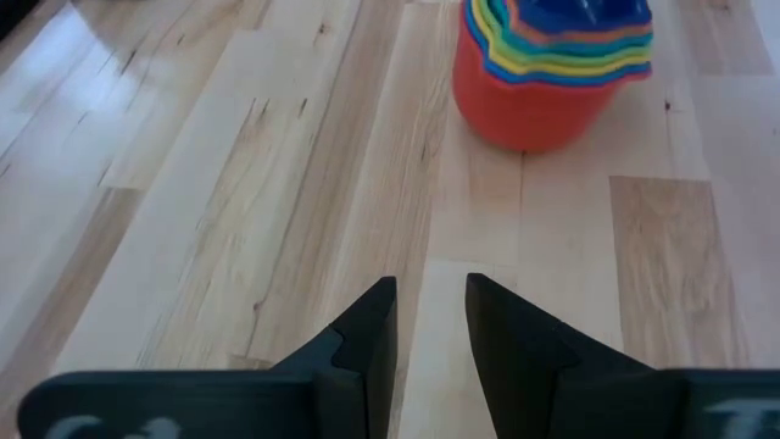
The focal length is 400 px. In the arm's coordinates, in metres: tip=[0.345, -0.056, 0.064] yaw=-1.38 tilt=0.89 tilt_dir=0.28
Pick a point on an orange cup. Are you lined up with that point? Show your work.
Orange cup: at (531, 116)
Going straight down, the gripper lands at: (437, 353)
Gap right in the image ≈ 0.051 m
Gap up in the image ≈ 0.096 m
Image right, in the arm's axes = (cos(yaw), sin(yaw)) = (cos(-1.38), sin(-1.38)) = (0.190, -0.982)
Image up, in the arm's axes = (-sin(yaw), cos(yaw)) = (0.982, 0.190)
Move = gap right × image right + gap up × image up = 0.051 × (0.190, -0.982) + 0.096 × (0.982, 0.190) = (0.104, -0.032) m
Goal = tip + move = (0.345, -0.056) + (0.104, -0.032) = (0.449, -0.088) m
Length of the move = √(0.104² + (-0.032)²) = 0.109 m
Lined up (within 0.02 m)? 0.109 ≥ 0.02, so no
